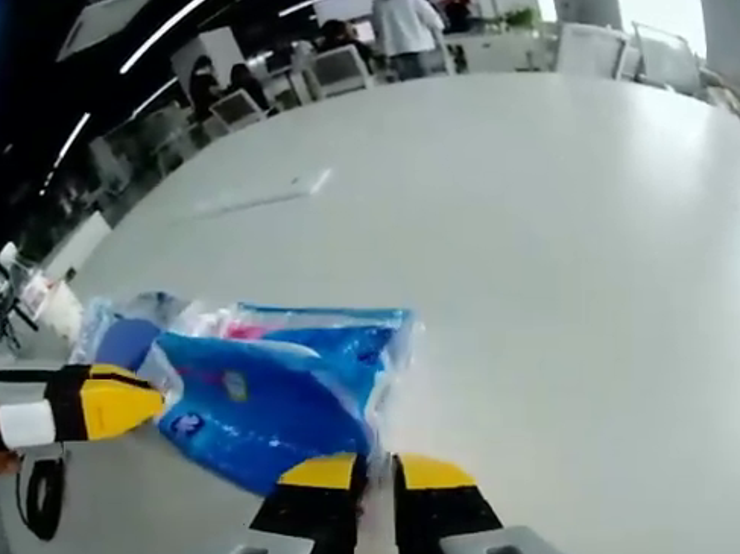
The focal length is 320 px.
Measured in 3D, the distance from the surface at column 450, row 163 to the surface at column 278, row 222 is 17.3 cm.
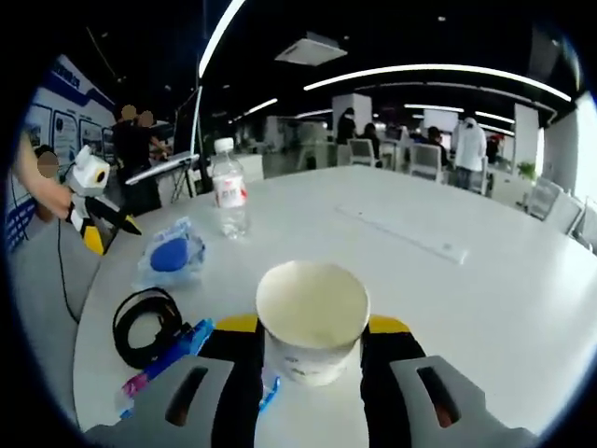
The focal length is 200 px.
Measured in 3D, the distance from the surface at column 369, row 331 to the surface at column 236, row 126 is 522.5 cm.
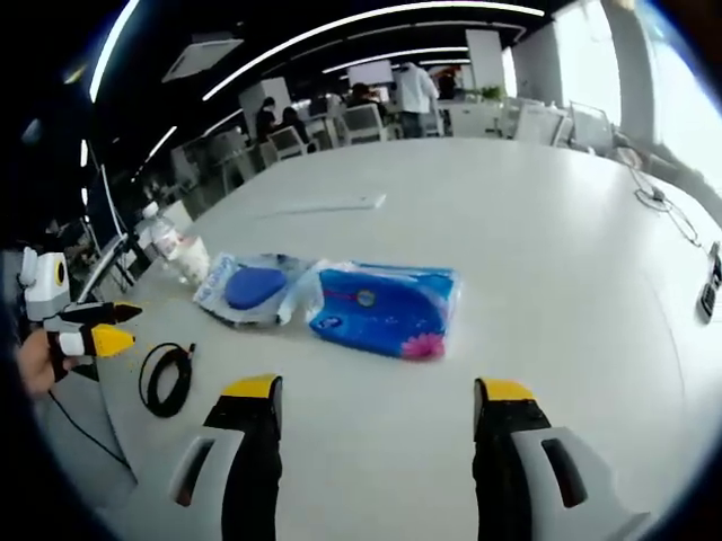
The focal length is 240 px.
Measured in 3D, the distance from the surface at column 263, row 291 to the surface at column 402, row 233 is 20.3 cm.
